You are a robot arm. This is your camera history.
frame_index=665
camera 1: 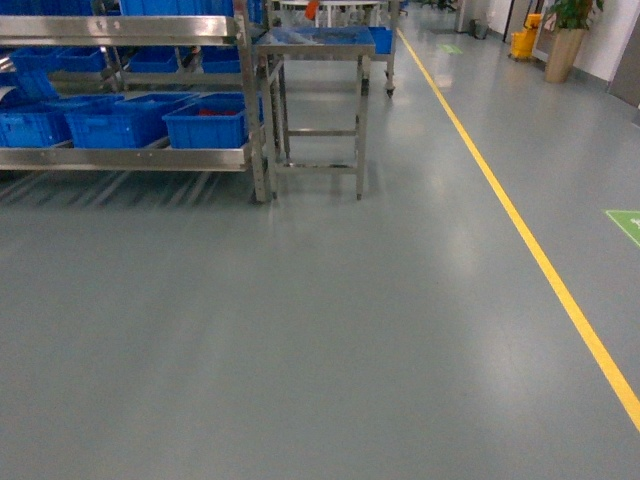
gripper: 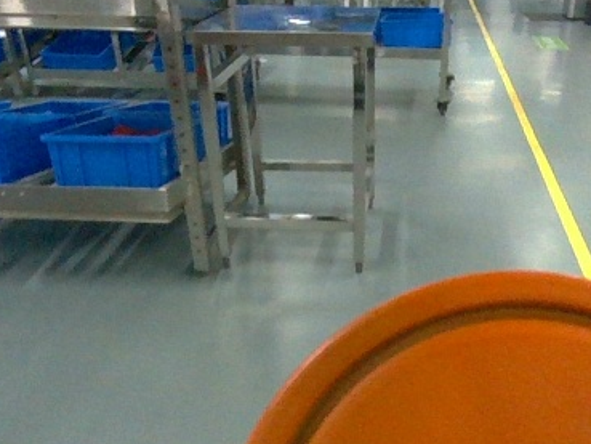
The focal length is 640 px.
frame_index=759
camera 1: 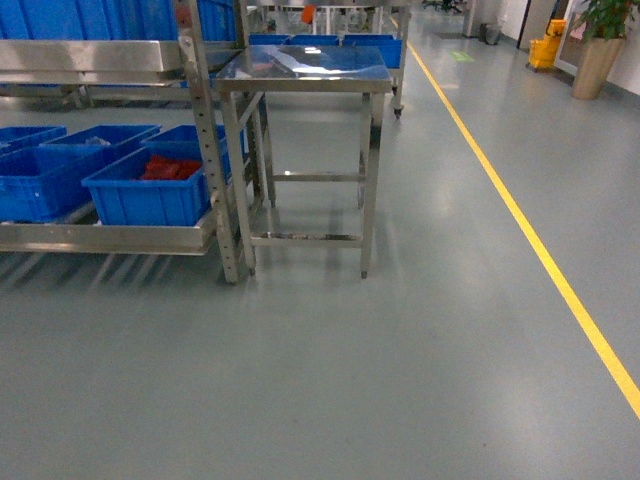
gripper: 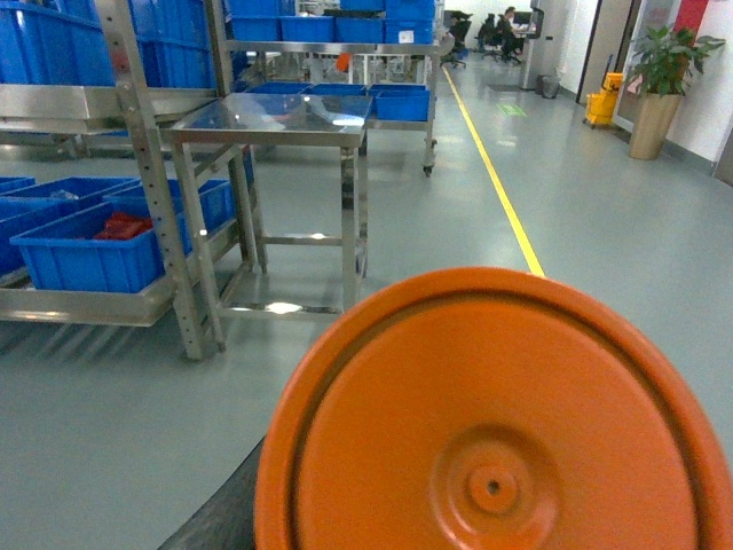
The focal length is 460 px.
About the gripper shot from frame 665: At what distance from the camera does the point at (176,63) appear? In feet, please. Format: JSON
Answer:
{"answer_ft": 6.4}
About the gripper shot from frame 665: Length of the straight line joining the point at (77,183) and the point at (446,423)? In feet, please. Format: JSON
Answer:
{"answer_ft": 6.9}
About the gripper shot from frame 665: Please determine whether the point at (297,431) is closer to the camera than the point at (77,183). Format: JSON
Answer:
{"answer": true}
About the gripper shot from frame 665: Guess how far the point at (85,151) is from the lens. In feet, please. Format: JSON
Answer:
{"answer_ft": 6.7}
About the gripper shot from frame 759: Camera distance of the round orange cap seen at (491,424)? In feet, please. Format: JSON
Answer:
{"answer_ft": 0.3}
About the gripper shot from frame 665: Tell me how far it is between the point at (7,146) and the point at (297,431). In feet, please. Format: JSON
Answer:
{"answer_ft": 7.5}
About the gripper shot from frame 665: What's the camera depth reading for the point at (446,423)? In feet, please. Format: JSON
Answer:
{"answer_ft": 0.3}
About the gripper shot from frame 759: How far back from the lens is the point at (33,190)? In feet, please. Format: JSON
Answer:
{"answer_ft": 6.3}
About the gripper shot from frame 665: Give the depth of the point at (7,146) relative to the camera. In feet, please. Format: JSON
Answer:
{"answer_ft": 7.2}
